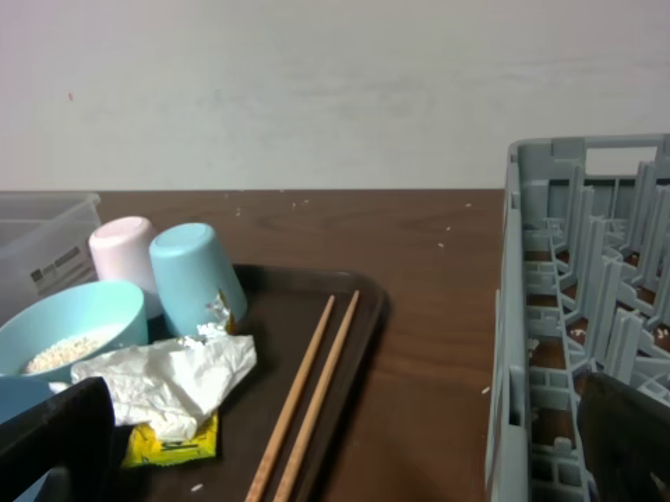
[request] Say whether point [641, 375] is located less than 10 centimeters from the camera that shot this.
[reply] No
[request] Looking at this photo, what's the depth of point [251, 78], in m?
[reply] Close to 0.613 meters.
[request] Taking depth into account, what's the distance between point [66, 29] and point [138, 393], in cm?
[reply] Best guess: 61.3 centimeters.
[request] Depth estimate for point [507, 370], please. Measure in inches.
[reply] Close to 7.3 inches.
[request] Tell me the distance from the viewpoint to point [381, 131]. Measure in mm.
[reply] The camera is 591 millimeters from point [381, 131].
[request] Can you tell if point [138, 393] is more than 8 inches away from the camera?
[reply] Yes
